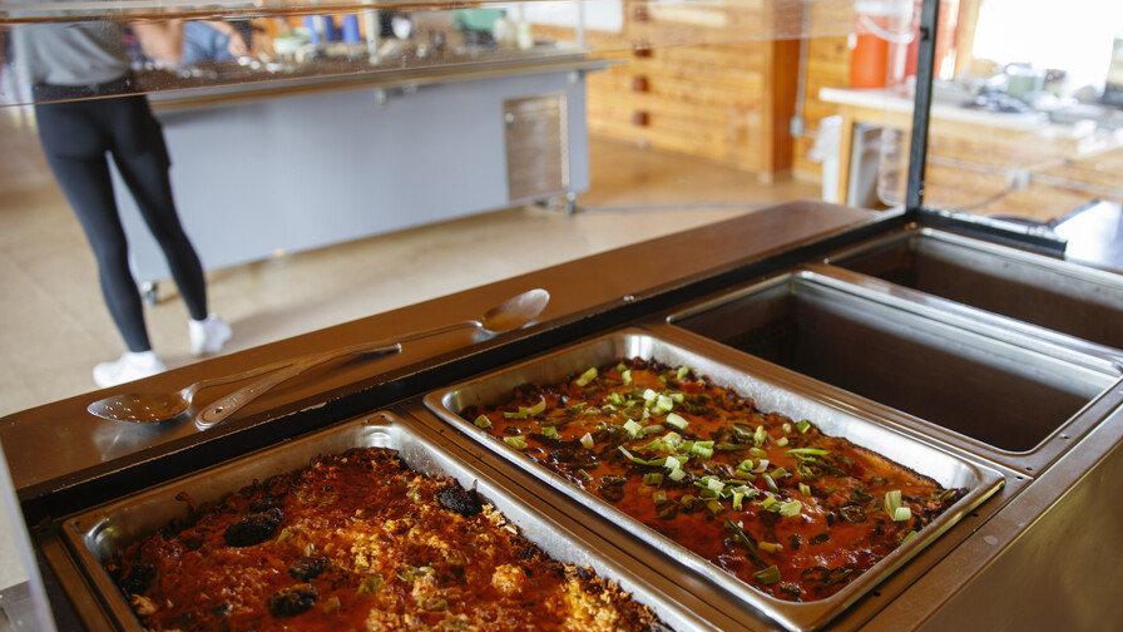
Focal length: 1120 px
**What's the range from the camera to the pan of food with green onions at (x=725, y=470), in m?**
That's 1.023 m.

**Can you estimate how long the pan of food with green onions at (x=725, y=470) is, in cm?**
Approximately 48.0 cm.

